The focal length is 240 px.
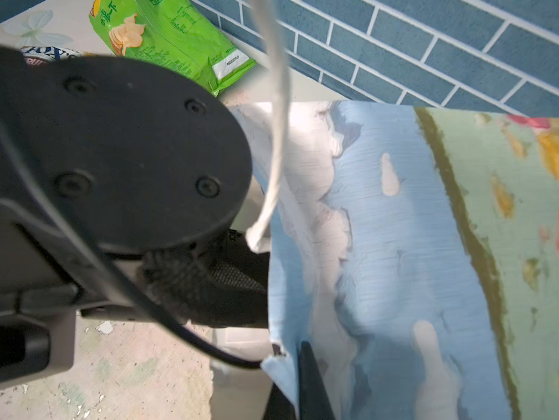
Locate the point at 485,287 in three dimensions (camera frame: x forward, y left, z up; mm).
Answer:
(90, -84, -30)

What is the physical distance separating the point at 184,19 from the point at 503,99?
47.7 cm

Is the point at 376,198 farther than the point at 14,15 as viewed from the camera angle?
No

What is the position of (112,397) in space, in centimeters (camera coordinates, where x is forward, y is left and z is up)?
(25.3, 17.6, -18.5)

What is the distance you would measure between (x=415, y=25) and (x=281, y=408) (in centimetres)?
43.4

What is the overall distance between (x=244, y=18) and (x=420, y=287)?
1.771ft

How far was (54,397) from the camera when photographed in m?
0.250

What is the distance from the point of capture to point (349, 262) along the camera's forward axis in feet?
0.323

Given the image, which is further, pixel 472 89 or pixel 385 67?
pixel 385 67

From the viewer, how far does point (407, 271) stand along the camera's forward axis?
0.310ft

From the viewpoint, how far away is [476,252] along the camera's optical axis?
94 millimetres

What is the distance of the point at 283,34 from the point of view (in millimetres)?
447

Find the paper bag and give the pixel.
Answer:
(388, 236)

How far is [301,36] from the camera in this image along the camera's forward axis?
42.9cm

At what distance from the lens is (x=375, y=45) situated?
0.371 m

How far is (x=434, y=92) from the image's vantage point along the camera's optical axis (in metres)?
0.367

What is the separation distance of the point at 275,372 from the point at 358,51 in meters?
0.452

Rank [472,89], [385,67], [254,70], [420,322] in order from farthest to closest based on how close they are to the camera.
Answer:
[254,70], [385,67], [472,89], [420,322]
